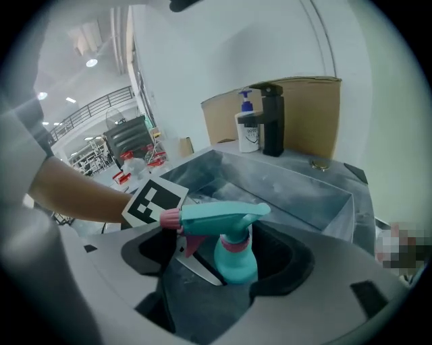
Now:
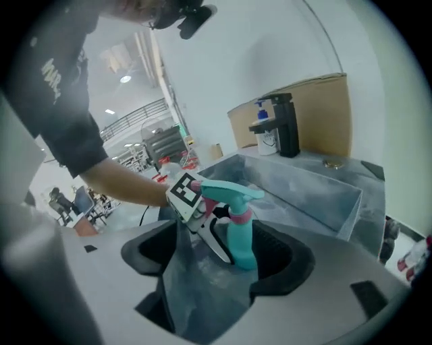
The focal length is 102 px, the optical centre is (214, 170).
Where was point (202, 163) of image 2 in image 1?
[170, 158]
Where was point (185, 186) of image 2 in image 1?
[150, 201]
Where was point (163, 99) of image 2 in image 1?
[129, 87]
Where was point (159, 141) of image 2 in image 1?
[121, 134]
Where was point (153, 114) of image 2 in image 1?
[117, 104]
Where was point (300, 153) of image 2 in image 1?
[284, 152]
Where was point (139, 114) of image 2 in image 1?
[102, 103]
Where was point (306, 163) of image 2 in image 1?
[293, 163]
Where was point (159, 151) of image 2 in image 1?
[121, 145]
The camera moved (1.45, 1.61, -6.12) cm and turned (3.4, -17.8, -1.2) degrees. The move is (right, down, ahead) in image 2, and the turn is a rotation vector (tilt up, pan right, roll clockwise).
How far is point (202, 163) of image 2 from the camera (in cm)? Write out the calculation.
Same point in image 1: (170, 158)
Lens distortion: small
Corrected for the turn = (170, 158) rotated by (-3.4, 17.8, 1.2) degrees = (204, 164)
Shift in x = 204 - 202 = 2 px, too small to triangulate
Depth by eye ~ 121.7 cm
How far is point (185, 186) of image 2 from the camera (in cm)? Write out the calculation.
Same point in image 1: (150, 201)
Lens distortion: too large to triangulate
Depth by eye ~ 18.7 cm
